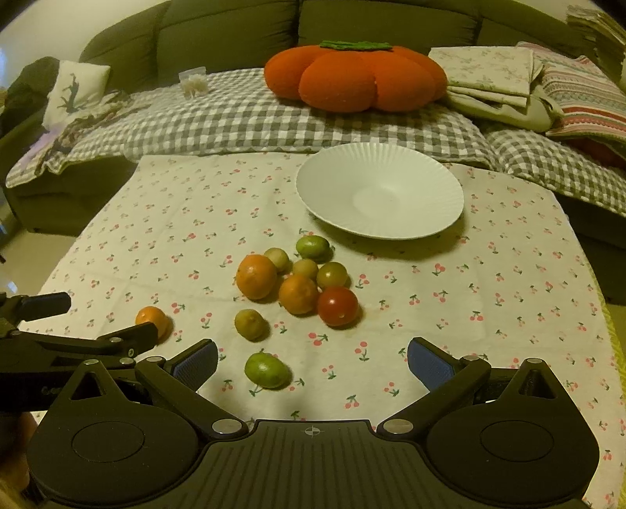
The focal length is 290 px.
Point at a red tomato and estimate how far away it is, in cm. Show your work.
Pixel: (337, 304)
Opposite edges: (317, 306), (358, 306)
Apparent size = 358 - 317 = 41 px
True size ~ 3.6 cm
Distance = focal length * true size / apparent size = 290 * 3.6 / 41 = 25.5 cm
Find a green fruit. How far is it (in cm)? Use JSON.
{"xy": [264, 370], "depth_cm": 22.0}
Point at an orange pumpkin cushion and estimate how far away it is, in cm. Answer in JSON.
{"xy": [396, 78], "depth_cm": 39.0}
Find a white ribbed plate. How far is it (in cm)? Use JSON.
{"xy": [368, 190], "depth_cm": 39.1}
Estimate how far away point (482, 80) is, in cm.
46.5
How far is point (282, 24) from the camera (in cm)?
71.4
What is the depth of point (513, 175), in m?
0.396
